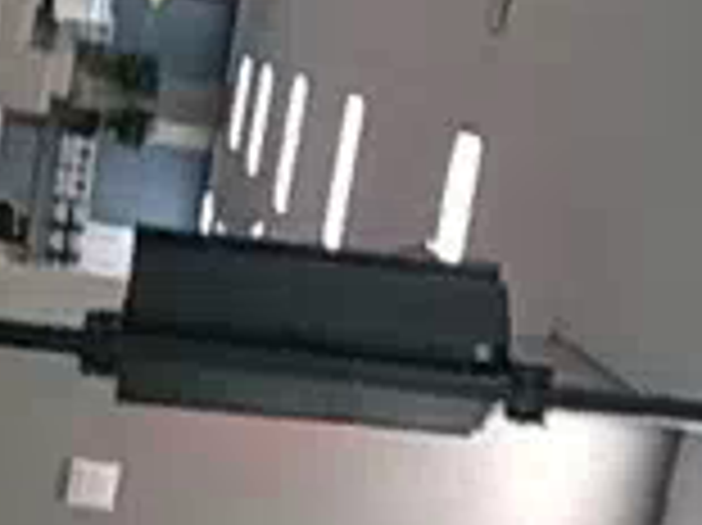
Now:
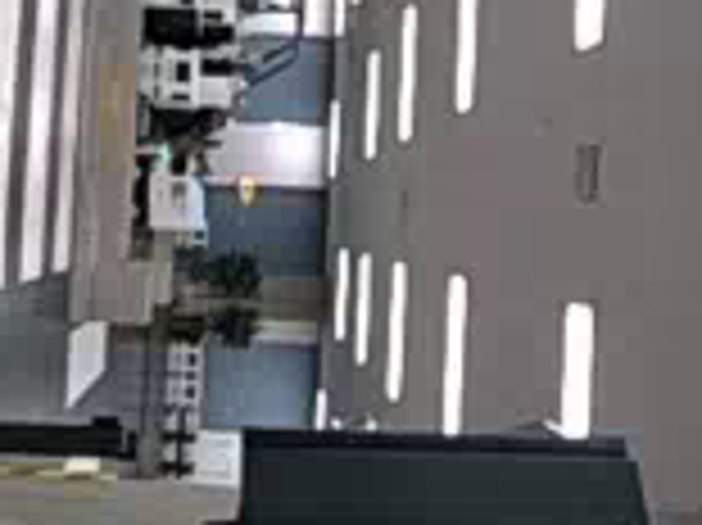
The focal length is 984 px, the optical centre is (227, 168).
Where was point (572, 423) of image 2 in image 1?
[448, 246]
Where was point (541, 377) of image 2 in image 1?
[423, 202]
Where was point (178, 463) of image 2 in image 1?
[64, 252]
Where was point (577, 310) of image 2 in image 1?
[466, 141]
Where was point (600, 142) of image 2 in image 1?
out of view
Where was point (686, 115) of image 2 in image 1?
out of view
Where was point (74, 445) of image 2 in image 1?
out of view
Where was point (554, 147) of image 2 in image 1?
out of view
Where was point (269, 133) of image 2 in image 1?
out of view
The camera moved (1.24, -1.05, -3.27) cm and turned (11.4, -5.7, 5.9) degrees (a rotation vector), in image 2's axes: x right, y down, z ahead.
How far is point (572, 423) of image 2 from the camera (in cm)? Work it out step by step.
Same point in image 1: (448, 246)
Lens distortion: small
Corrected for the turn = (448, 246) rotated by (-11.4, 5.7, -5.9) degrees = (581, 424)
Parallax in x = 581 - 572 = 9 px, too small to triangulate
Depth by eye ≈ 445.2 cm
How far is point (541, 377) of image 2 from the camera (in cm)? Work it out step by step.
Same point in image 1: (423, 202)
Lens distortion: small
Corrected for the turn = (423, 202) rotated by (-11.4, 5.7, -5.9) degrees = (547, 378)
Parallax in x = 547 - 541 = 6 px, too small to triangulate
Depth by eye ≈ 491.4 cm
